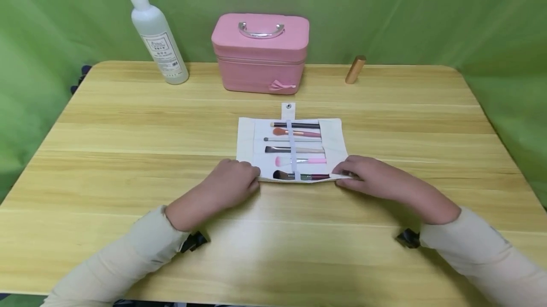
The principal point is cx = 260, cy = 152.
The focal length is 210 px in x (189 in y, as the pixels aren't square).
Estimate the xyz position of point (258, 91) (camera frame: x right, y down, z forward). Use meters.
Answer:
(-0.006, -0.169, 0.512)

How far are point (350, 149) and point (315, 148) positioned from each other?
78mm

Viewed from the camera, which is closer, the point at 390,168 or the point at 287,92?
the point at 390,168

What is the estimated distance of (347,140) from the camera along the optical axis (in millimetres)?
447

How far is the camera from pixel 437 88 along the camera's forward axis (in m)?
0.522

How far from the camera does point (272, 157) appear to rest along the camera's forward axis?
0.423 m

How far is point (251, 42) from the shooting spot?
0.414 metres

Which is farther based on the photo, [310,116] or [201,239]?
[310,116]

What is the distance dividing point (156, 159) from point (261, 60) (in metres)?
0.322

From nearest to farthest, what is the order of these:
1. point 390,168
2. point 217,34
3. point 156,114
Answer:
point 390,168 → point 217,34 → point 156,114

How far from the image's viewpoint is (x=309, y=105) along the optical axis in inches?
19.50

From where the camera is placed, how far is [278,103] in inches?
19.82

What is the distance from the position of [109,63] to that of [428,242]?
2.689 ft

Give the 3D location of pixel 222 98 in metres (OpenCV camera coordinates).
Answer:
(-0.095, -0.149, 0.512)

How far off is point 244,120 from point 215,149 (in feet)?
0.323

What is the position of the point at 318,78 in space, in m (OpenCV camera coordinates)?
(0.152, -0.214, 0.540)

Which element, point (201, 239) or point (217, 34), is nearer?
point (201, 239)

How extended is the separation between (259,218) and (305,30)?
42.5 centimetres

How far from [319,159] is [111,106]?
51.2 centimetres

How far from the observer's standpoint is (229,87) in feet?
1.707

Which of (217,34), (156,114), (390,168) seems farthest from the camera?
(156,114)

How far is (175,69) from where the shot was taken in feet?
1.642

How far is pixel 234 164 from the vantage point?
334 mm
